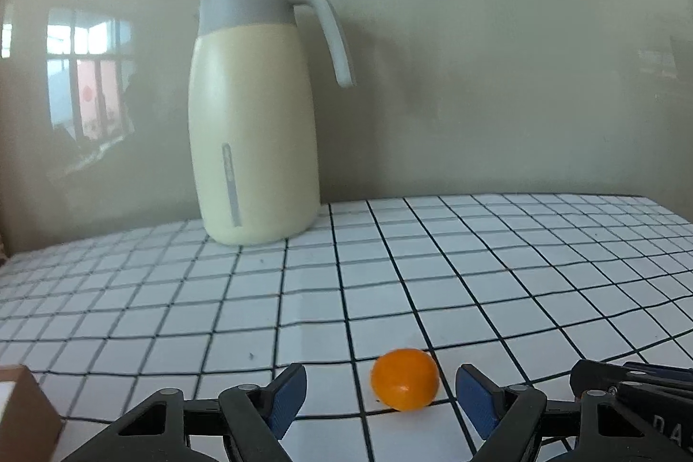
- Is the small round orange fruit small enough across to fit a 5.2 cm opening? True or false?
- true
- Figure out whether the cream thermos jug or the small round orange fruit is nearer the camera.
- the small round orange fruit
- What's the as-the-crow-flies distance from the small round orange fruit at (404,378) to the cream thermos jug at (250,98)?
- 26.3 cm
